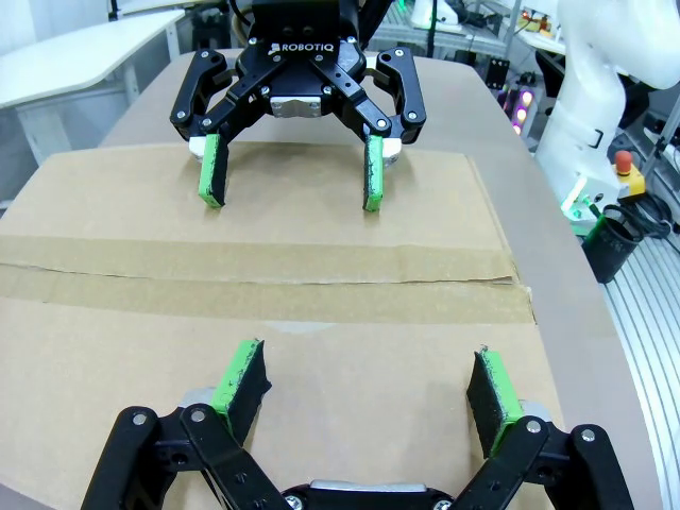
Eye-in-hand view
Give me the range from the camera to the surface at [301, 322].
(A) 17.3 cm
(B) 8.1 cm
A
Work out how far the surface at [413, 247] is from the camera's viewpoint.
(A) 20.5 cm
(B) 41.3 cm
A
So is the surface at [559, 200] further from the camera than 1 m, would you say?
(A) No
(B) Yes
A
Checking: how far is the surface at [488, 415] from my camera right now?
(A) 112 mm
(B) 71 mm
A
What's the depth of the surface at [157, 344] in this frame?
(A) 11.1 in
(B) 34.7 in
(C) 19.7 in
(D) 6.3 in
D
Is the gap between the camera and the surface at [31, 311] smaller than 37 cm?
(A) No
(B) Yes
B
